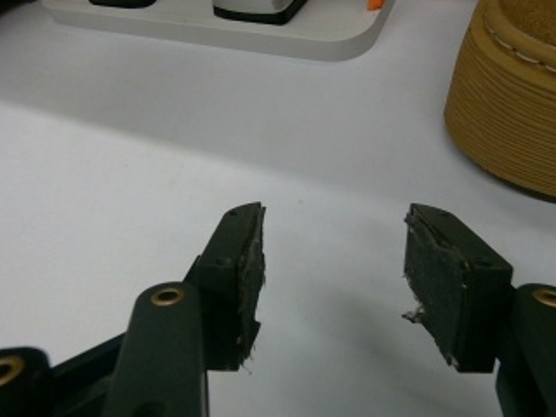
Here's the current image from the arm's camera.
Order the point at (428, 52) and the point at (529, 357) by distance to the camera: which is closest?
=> The point at (529, 357)
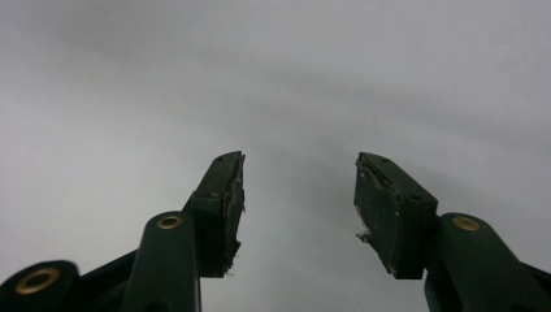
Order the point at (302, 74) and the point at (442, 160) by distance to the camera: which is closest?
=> The point at (442, 160)
